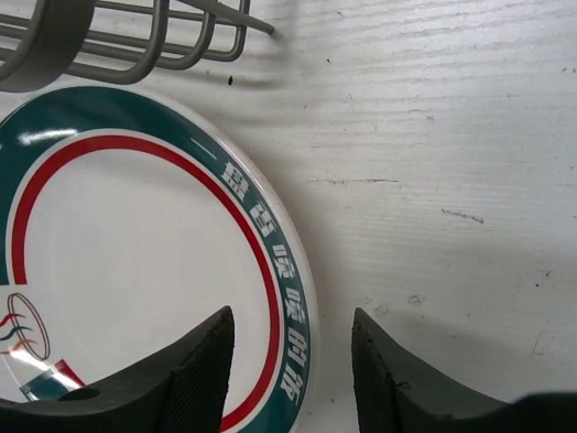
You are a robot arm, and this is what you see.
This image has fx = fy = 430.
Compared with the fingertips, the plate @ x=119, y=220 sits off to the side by nine centimetres left.
